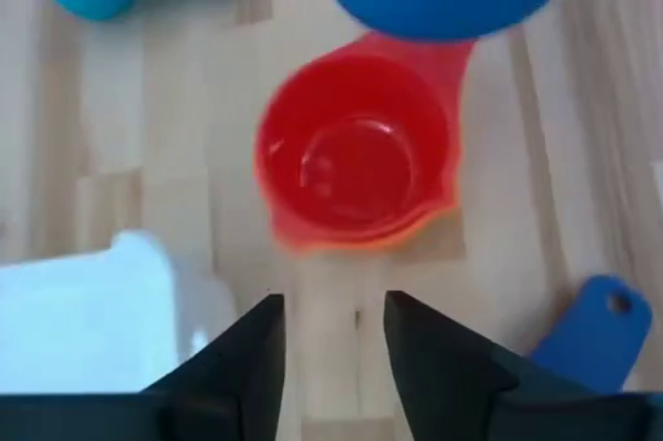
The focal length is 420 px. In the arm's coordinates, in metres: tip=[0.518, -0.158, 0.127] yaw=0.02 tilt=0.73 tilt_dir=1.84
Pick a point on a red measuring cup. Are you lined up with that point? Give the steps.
Red measuring cup: at (356, 154)
Going straight down, the gripper lands at: (365, 352)
Gap right in the image ≈ 0.003 m
Gap up in the image ≈ 0.098 m
Image right, in the arm's axes = (cos(yaw), sin(yaw)) = (cos(0.02), sin(0.02)) = (1.000, 0.020)
Image up, in the arm's axes = (-sin(yaw), cos(yaw)) = (-0.020, 1.000)
Move = gap right × image right + gap up × image up = 0.003 × (1.000, 0.020) + 0.098 × (-0.020, 1.000) = (0.001, 0.098) m
Goal = tip + move = (0.518, -0.158) + (0.001, 0.098) = (0.519, -0.060) m
Distance to move = √(0.001² + 0.098²) = 0.098 m
Lined up (within 0.02 m)? 0.098 ≥ 0.02, so no
